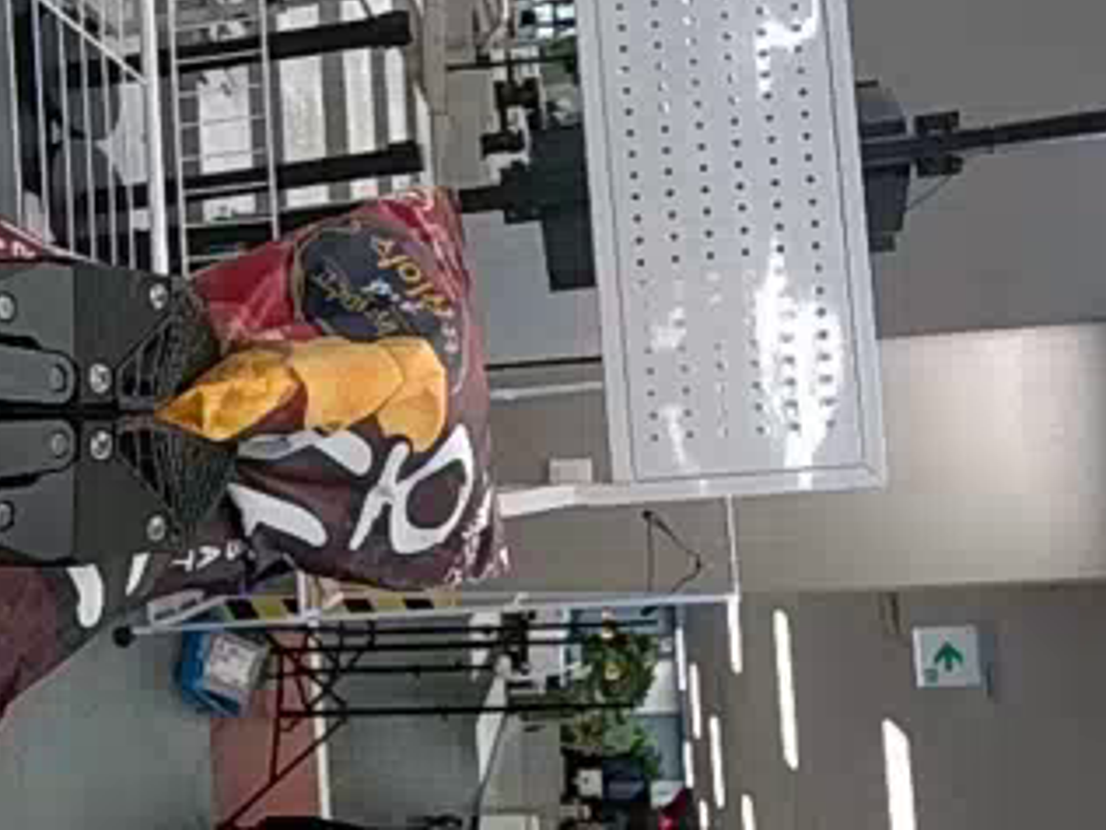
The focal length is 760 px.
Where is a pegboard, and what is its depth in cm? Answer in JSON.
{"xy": [719, 113], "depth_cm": 56.0}
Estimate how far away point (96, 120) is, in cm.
184.1
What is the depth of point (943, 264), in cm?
285.3
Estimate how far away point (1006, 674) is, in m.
2.81
